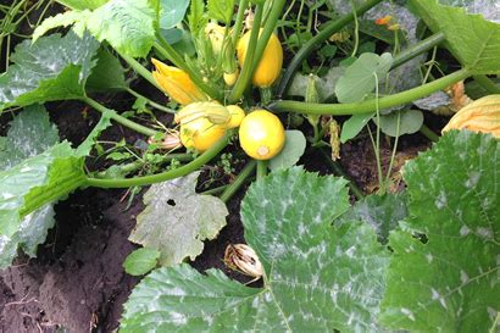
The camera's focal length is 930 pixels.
The distance separating the wilted yellow flower at pixel column 177, row 83 and the small yellow fruit at pixel column 266, row 61 is roughly 0.16 m.
To grasp the small yellow fruit at pixel column 266, row 61, the gripper must open about 0.08 m.
To grasp the wilted yellow flower at pixel column 177, row 83, the gripper must open about 0.05 m.
